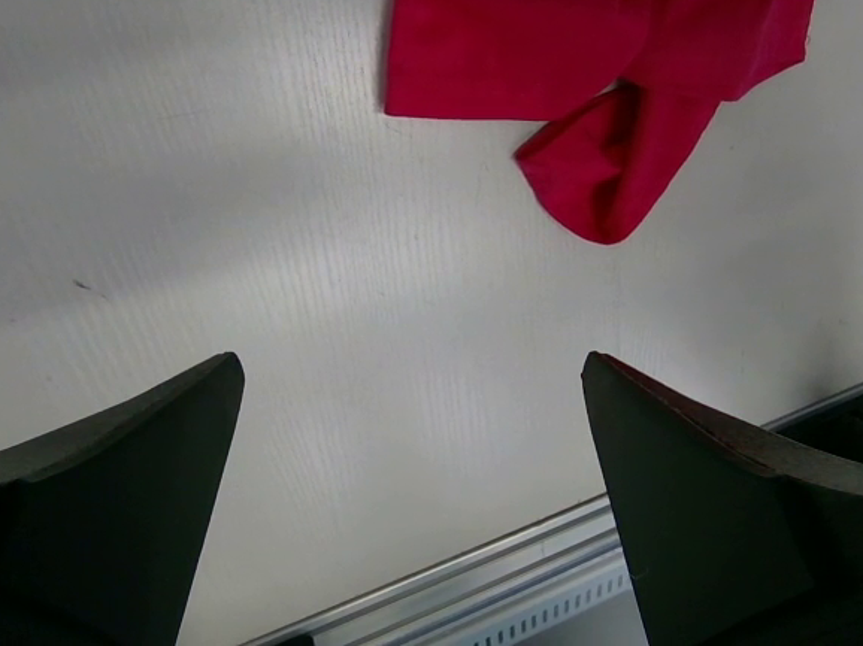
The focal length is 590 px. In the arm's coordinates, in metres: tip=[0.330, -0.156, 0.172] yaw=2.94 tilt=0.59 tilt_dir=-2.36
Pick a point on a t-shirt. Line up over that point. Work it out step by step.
T-shirt: at (593, 49)
Where the gripper would land: (300, 212)
Error right in the picture ≈ 0.135 m
Error up in the picture ≈ 0.074 m
Picture right, in the arm's axes = (cos(yaw), sin(yaw)) = (cos(2.94), sin(2.94)) = (-0.980, 0.200)
Picture up, in the arm's axes = (-sin(yaw), cos(yaw)) = (-0.200, -0.980)
Move = error right × picture right + error up × picture up = 0.135 × (-0.980, 0.200) + 0.074 × (-0.200, -0.980) = (-0.147, -0.046) m
Goal = tip + move = (0.330, -0.156) + (-0.147, -0.046) = (0.183, -0.202) m
Distance to move = √((-0.147)² + (-0.046)²) = 0.154 m
Already lined up (within 0.02 m)? 0.154 ≥ 0.02, so no
